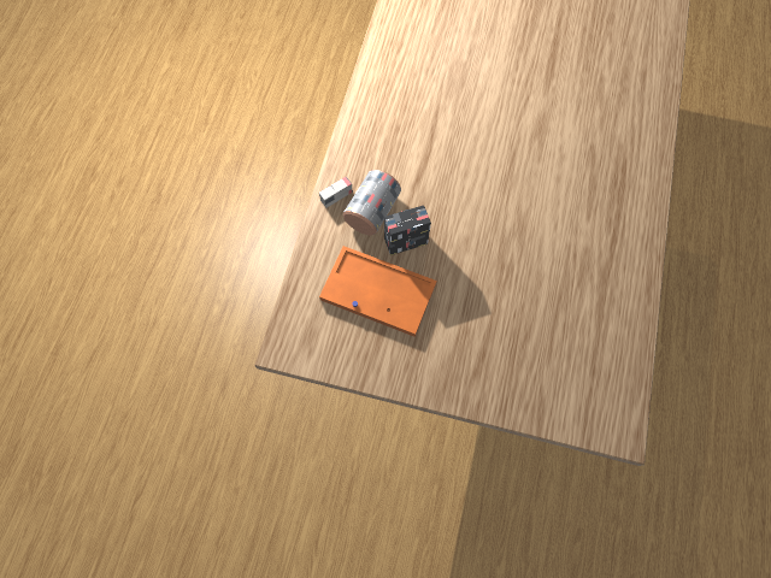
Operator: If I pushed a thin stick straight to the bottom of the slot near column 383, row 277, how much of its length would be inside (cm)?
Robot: 0.5 cm
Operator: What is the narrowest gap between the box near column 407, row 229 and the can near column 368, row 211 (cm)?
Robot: 1.2 cm
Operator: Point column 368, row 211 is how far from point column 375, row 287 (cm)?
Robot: 14.3 cm
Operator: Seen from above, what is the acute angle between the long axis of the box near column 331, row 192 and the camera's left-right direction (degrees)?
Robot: 35°
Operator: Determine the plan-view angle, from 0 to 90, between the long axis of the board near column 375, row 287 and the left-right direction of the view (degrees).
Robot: 22°
